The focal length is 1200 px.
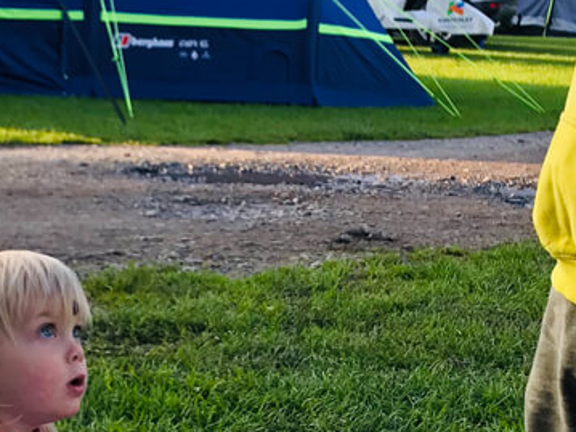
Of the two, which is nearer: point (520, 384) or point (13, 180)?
point (520, 384)

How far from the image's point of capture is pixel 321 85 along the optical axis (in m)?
10.6

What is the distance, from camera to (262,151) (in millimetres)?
7827

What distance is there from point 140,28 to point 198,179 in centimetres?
376

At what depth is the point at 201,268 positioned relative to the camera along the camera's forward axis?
4.67m

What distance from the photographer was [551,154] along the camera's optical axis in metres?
2.17

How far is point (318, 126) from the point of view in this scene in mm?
9047

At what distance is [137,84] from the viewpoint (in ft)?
33.9

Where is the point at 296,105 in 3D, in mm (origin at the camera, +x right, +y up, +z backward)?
(70, 960, -10460)

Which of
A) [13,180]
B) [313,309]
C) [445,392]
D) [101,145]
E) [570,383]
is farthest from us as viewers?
[101,145]

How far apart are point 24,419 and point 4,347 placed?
156 millimetres

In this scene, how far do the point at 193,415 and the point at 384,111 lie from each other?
7.38 m

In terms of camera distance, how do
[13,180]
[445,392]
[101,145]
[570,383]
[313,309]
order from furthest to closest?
1. [101,145]
2. [13,180]
3. [313,309]
4. [445,392]
5. [570,383]

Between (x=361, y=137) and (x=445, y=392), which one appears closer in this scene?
(x=445, y=392)

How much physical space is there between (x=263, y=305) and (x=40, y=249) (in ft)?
3.86

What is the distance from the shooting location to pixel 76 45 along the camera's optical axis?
10.1 metres

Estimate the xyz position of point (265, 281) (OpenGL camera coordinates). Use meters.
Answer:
(-0.08, -0.24, -4.39)

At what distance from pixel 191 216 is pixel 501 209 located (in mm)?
1630

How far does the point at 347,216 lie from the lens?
5.84 m

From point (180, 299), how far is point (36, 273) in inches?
73.0

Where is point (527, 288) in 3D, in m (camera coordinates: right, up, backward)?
(0.88, -0.27, -4.41)

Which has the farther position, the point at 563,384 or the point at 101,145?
the point at 101,145

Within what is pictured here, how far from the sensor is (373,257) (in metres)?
4.90
